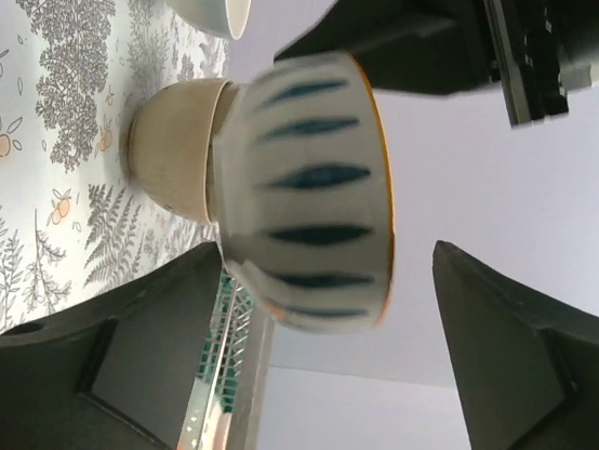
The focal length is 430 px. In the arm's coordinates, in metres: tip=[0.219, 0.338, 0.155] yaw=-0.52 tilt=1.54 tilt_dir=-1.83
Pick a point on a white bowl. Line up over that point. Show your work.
White bowl: at (303, 180)
Going straight down, the gripper lands: left of the image
Error right in the image ≈ 0.036 m
Error up in the image ≈ 0.010 m
Image right, in the arm's axes = (cos(yaw), sin(yaw)) = (cos(-0.52), sin(-0.52)) = (0.868, -0.497)
Image up, in the arm's axes = (-sin(yaw), cos(yaw)) = (0.497, 0.868)
Move = error right × image right + error up × image up = 0.036 × (0.868, -0.497) + 0.010 × (0.497, 0.868) = (0.036, -0.009) m
Goal = tip + move = (0.219, 0.338) + (0.036, -0.009) = (0.255, 0.329) m
Length of the move = √(0.036² + (-0.009)²) = 0.037 m
Lined up already (within 0.02 m)? 0.037 ≥ 0.02, so no
